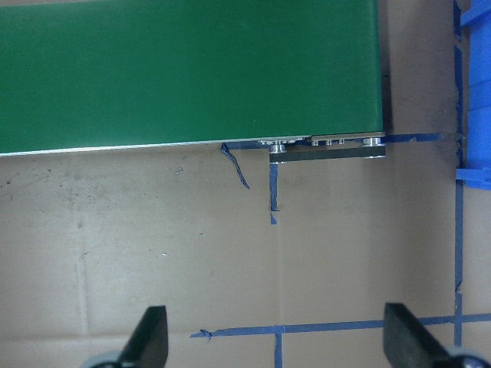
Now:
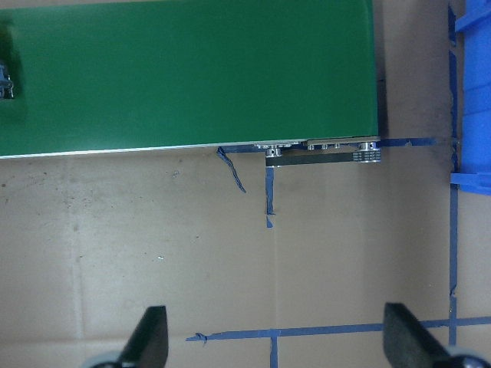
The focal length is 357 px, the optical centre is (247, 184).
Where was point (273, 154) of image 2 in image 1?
[277, 150]
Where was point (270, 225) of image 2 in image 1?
[274, 222]
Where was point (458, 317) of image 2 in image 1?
[463, 313]
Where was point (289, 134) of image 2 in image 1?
[293, 130]
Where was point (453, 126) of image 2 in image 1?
[459, 121]
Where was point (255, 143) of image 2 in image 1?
[259, 139]
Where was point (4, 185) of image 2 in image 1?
[8, 183]
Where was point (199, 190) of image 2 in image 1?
[202, 187]
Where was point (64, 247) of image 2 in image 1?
[68, 244]
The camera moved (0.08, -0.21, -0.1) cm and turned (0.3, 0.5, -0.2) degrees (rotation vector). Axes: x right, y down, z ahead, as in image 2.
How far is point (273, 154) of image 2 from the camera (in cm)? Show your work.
In image 1: (277, 150)
Lens distortion: small
Corrected for the turn = (277, 150) rotated by (-0.3, -0.5, 0.2) degrees = (274, 152)
Parallax in y = 152 - 154 = -2 px, too small to triangulate
Depth ≈ 40.3 cm
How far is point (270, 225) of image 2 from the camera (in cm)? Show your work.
In image 1: (274, 222)
Lens distortion: small
Corrected for the turn = (274, 222) rotated by (-0.3, -0.5, 0.2) degrees = (271, 224)
Parallax in x = 271 - 270 = 1 px, too small to triangulate
Depth ≈ 45.6 cm
